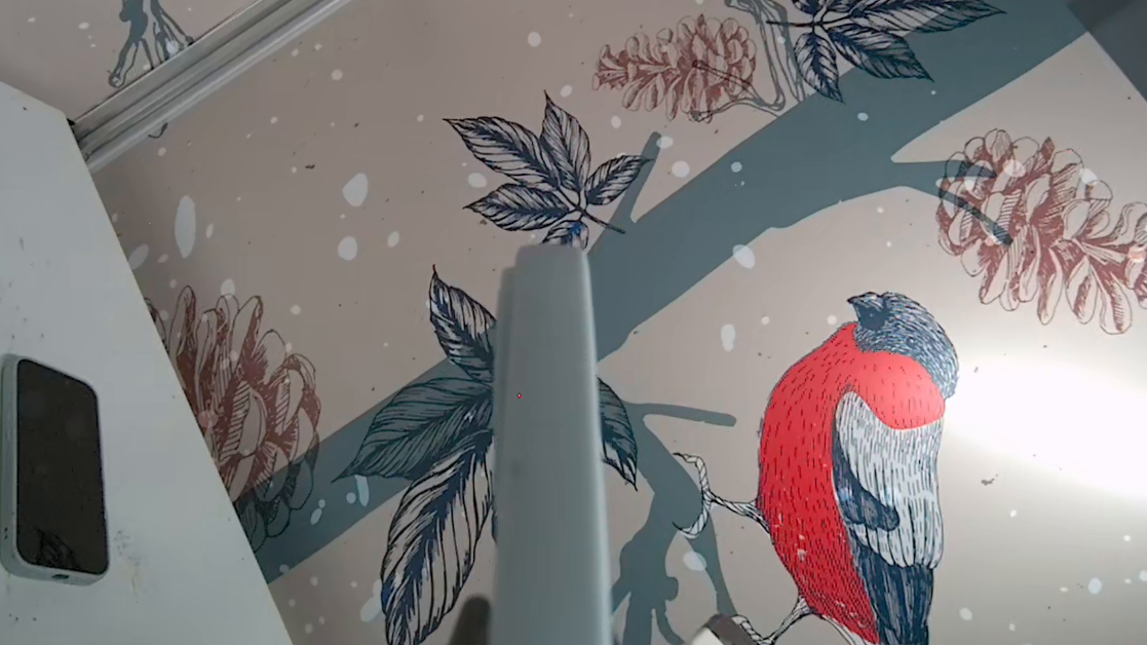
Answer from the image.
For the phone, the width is 6.6 cm.
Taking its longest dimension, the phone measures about 14.7 cm.
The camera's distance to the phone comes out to 45.9 cm.
